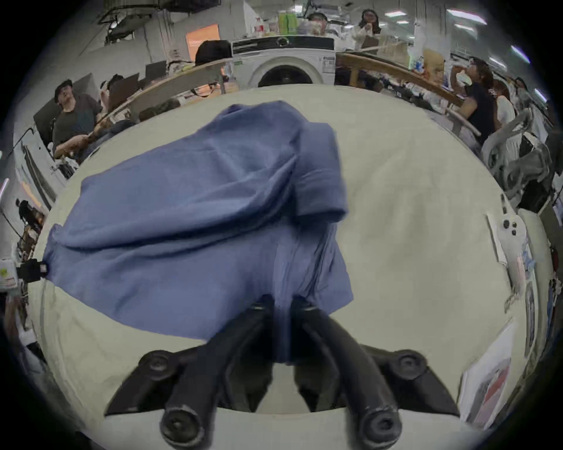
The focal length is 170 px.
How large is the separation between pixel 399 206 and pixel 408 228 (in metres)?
0.026

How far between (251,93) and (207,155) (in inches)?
19.37

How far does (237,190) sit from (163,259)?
3.33 inches

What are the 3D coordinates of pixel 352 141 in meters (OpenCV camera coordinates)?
(0.103, -0.123, 0.209)

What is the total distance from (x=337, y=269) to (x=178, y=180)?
0.176 metres

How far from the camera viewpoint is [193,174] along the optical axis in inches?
6.23

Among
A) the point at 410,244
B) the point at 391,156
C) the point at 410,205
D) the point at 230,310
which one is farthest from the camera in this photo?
the point at 391,156

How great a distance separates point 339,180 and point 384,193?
0.073 metres

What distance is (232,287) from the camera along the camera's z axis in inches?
3.96

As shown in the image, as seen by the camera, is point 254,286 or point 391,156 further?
point 391,156

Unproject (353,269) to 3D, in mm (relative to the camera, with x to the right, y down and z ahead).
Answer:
(53, 32, 112)

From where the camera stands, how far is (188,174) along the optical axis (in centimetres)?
15.9

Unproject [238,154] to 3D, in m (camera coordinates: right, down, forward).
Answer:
(-0.046, -0.077, 0.166)

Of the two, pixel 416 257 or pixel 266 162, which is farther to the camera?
pixel 266 162

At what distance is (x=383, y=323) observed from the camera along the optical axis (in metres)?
0.088

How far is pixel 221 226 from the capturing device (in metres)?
0.120

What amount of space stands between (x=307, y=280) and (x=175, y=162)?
201 mm

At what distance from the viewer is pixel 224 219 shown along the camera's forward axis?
0.383 feet

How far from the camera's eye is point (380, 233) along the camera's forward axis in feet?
0.414

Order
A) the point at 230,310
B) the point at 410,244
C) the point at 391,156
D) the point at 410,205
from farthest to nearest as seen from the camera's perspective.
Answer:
1. the point at 391,156
2. the point at 410,205
3. the point at 410,244
4. the point at 230,310

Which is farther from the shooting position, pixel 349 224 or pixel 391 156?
pixel 391 156

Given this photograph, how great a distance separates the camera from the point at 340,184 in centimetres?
11.4

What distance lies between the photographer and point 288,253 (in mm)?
112
